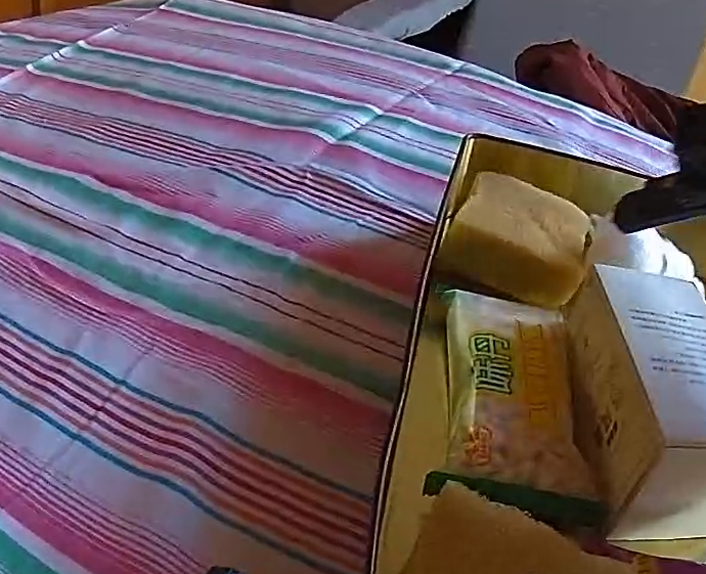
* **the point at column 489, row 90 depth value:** 49.6 cm
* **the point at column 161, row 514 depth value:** 19.1 cm
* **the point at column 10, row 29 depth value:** 57.5 cm
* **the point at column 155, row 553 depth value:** 18.0 cm
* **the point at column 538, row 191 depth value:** 29.8 cm
